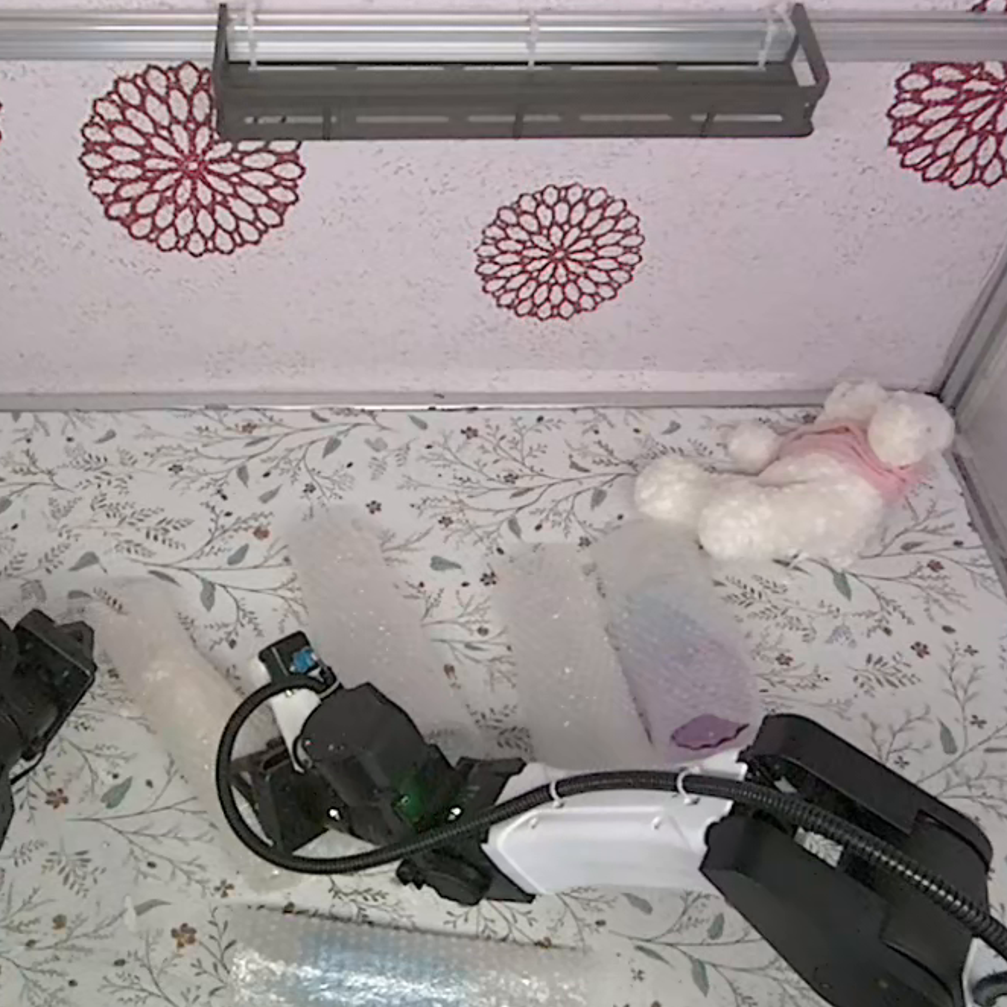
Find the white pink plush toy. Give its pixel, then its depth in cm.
(797, 496), 101.0 cm
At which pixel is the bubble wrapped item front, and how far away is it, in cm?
(536, 995), 80.3 cm
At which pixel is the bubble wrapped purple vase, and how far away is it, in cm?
(683, 651), 93.0 cm
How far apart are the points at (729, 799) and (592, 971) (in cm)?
38.4
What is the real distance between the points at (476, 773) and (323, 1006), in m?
0.212
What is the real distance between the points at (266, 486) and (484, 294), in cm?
30.4
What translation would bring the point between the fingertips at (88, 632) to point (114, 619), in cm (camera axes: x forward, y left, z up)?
9.4, 0.0, 0.1
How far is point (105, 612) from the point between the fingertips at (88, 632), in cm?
10.0
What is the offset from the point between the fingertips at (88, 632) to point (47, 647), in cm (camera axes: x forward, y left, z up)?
-11.2, 0.1, 0.1
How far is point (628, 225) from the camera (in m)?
1.128
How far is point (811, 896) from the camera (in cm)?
49.3
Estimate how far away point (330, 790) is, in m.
0.725
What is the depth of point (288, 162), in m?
1.065
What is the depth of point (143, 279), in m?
1.158
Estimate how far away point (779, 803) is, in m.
0.549
